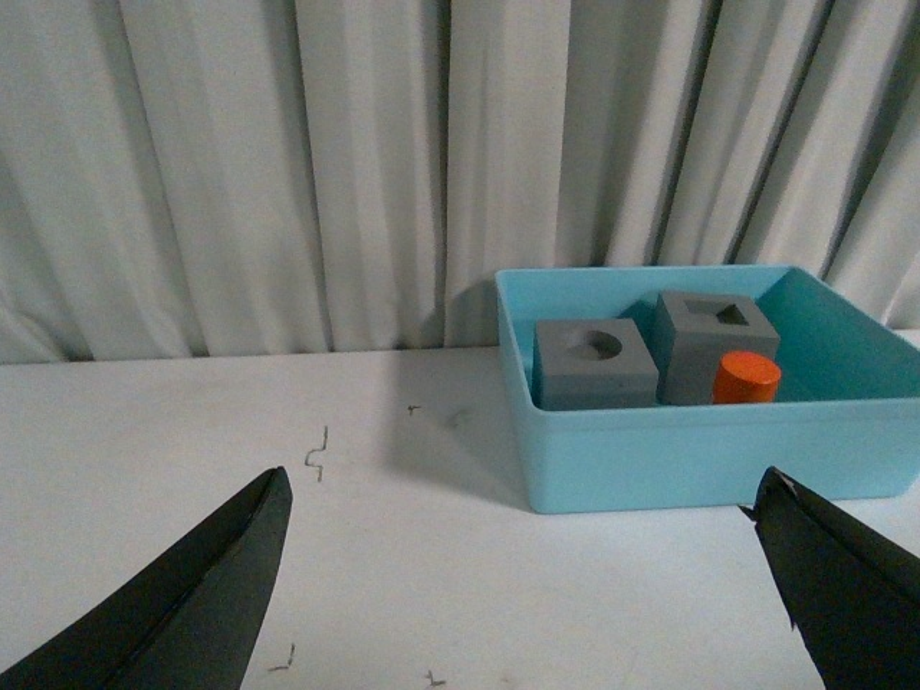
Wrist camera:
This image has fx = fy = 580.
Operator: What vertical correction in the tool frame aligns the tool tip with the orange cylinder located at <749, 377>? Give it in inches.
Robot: down by 6.5 inches
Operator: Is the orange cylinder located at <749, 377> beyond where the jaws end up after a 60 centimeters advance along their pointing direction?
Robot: nope
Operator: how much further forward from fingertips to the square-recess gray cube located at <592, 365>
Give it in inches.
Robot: about 12.1 inches
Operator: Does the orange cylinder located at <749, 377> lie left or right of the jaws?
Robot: right
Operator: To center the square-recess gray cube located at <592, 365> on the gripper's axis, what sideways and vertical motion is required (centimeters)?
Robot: right by 9.6 centimeters; down by 16.4 centimeters
